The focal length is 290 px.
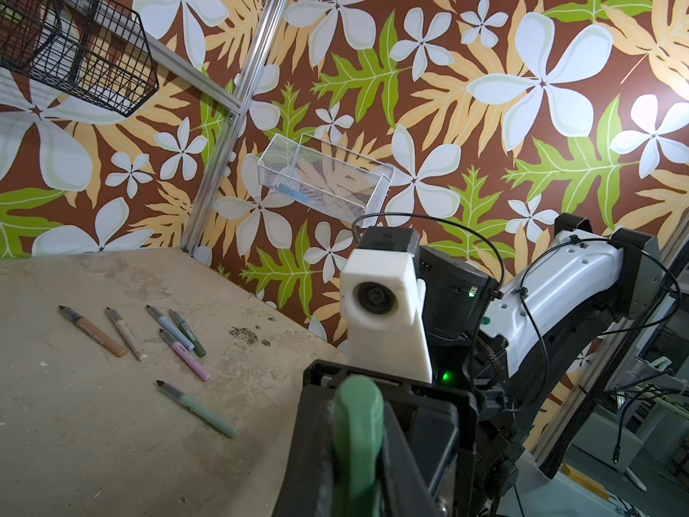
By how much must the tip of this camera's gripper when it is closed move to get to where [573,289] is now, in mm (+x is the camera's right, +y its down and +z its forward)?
(229, -20, 190)

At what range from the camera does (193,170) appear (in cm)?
76.4

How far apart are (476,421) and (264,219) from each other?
73.2cm

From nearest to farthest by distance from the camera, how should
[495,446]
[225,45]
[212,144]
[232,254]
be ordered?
[495,446], [225,45], [212,144], [232,254]

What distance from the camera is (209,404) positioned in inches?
15.66

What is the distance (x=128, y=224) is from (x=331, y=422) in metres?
0.77

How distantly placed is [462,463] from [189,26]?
779mm

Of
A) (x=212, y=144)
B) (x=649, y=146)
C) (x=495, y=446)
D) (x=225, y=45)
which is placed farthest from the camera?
(x=212, y=144)

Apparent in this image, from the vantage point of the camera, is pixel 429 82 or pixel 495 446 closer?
pixel 495 446

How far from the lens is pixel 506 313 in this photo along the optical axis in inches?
10.41

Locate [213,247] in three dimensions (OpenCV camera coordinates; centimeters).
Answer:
(-37.8, -3.0, 85.3)

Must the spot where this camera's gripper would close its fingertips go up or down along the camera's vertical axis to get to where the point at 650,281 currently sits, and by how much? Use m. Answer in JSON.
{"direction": "up", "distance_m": 0.028}

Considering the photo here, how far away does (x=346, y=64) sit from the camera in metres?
0.70

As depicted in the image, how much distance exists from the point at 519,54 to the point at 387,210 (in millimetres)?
411

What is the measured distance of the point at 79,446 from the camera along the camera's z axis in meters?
0.29

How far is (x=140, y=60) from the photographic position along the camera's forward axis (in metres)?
0.53

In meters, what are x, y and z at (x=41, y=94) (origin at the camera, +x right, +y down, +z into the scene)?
(-0.450, -0.229, 0.445)

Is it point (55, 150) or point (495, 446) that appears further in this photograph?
point (55, 150)

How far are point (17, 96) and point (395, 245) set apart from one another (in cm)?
60.3

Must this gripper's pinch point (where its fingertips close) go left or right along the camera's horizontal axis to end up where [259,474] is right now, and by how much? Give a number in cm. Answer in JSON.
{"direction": "left", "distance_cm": 10.0}

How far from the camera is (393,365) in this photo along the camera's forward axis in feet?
0.55

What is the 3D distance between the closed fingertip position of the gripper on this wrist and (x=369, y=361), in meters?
0.08

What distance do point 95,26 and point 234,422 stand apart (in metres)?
0.58

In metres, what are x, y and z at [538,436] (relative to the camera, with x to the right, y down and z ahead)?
(0.428, 0.366, 0.626)

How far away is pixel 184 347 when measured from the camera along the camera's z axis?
0.46 metres

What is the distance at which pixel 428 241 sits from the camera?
68.3cm
